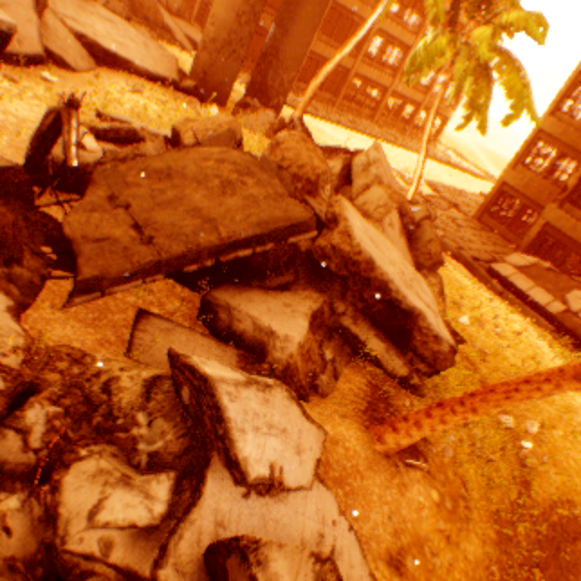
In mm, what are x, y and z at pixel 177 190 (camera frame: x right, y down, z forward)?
(-1688, -1401, 8866)

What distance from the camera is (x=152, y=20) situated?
28.4m

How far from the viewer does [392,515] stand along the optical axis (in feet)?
25.6

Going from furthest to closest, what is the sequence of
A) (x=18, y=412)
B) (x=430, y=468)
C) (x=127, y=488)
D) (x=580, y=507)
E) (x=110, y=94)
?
(x=110, y=94)
(x=580, y=507)
(x=430, y=468)
(x=18, y=412)
(x=127, y=488)

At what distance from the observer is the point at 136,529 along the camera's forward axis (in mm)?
4725

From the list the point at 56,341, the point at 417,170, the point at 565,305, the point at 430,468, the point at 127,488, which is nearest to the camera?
the point at 127,488

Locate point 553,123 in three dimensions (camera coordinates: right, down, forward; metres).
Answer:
(13.60, -8.31, 32.67)

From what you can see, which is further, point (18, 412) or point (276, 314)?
point (276, 314)

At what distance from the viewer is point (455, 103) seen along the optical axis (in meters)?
54.9

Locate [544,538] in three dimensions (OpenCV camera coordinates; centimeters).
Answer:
(529, 521, 1155)

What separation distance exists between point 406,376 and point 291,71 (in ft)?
59.7

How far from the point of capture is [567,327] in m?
22.8

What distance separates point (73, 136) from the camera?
29.0 feet

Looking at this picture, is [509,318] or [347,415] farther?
[509,318]

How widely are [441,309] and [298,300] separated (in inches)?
239

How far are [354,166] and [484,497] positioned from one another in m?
10.1

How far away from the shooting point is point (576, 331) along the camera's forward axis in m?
22.7

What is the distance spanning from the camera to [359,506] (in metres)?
7.41

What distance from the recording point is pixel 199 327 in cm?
878

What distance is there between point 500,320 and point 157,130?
11100 mm

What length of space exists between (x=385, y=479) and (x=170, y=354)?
4.07 meters

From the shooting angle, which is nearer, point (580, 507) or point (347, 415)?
point (347, 415)

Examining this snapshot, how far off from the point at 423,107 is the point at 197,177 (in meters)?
46.2
